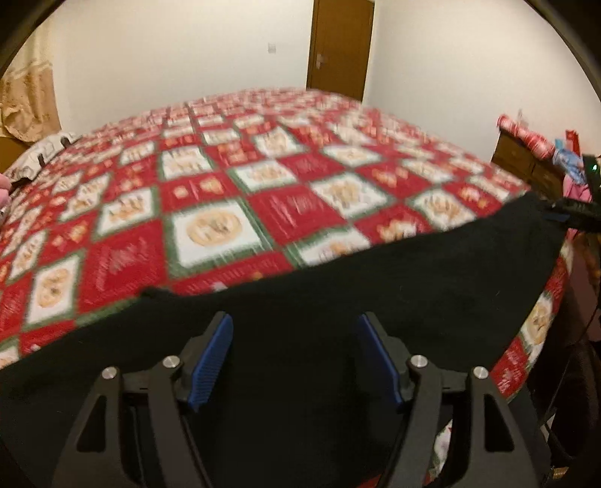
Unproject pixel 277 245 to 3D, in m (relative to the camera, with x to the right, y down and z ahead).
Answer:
(-0.014, -0.009, 0.203)

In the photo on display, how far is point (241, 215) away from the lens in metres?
0.230

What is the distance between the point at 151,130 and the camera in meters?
0.520

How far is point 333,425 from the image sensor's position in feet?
0.289

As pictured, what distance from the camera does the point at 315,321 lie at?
12.8 cm

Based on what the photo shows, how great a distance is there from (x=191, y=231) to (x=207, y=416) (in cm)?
16.3

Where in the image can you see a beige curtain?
[26,101]

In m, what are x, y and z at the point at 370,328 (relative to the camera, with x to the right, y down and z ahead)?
(0.035, 0.033, 0.096)

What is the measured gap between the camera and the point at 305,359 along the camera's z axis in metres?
0.112

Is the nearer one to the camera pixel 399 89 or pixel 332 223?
pixel 332 223

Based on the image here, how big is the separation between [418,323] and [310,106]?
902 millimetres

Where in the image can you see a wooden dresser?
(526,158)

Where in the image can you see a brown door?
(340, 45)

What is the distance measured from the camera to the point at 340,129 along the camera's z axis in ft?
1.641

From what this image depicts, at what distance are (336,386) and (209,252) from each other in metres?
0.144

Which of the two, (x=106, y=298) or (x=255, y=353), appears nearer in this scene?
(x=255, y=353)

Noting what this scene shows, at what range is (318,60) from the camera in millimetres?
1888

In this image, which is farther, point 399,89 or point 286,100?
point 399,89

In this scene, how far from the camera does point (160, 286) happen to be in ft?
0.511

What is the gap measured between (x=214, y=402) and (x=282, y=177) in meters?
0.280
